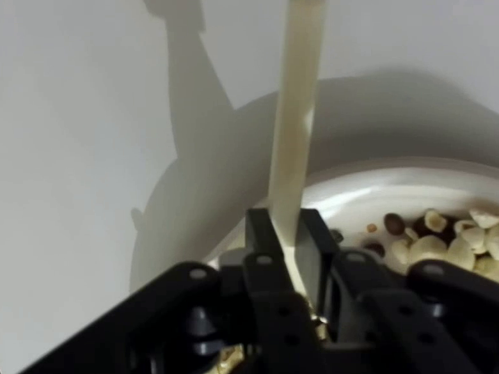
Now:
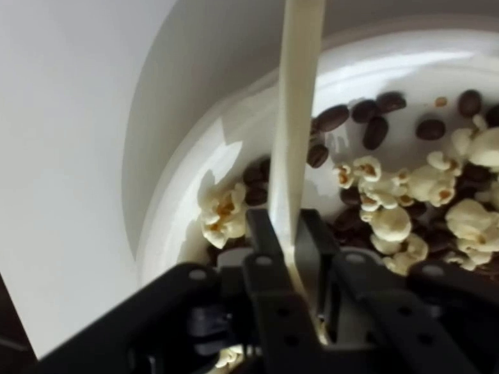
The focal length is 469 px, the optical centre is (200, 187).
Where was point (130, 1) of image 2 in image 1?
[119, 205]
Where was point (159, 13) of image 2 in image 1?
[141, 209]
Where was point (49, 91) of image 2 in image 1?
[67, 286]
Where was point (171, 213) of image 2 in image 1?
hidden
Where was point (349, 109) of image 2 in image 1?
hidden
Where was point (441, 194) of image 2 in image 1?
hidden
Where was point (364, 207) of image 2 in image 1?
hidden
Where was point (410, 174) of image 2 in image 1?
hidden
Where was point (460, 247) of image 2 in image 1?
hidden
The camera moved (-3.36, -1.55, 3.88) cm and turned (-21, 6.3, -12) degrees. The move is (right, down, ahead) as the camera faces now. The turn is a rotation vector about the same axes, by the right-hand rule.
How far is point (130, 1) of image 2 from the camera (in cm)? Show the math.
Match in image 1: (119, 205)
Lens distortion: small
Corrected for the turn = (119, 205) rotated by (21, -6.3, 12) degrees = (74, 1)
Disparity in x = 74 − 130 = -56 px
Pixels from centre = 74 − 200 = -126 px
Depth = (focal length × move right − pixels from centre × move ahead) / disparity = (469 × (-3.36) − (-126) × 3.88) / (-56) = (-1575.84 − (-488.88)) / (-56) = -1086.96 / (-56) = 19.4 cm
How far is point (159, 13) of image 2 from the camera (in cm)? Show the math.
Match in image 1: (141, 209)
Lens distortion: small
Corrected for the turn = (141, 209) rotated by (21, -6.3, 12) degrees = (98, 11)
Disparity in x = 98 − 159 = -61 px
Pixels from centre = 98 − 200 = -102 px
Depth = (focal length × move right − pixels from centre × move ahead) / disparity = (469 × (-3.36) − (-102) × 3.88) / (-61) = (-1575.84 − (-395.76)) / (-61) = -1180.08 / (-61) = 19.3 cm
